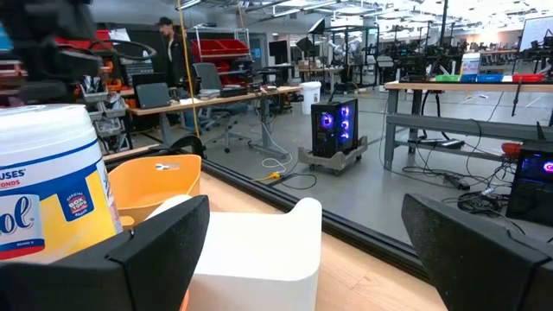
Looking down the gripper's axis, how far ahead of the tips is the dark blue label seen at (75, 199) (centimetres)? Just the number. 5.1
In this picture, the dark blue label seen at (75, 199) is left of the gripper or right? left
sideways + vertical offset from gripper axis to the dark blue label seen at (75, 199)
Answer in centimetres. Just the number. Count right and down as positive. -13.2, 2.7
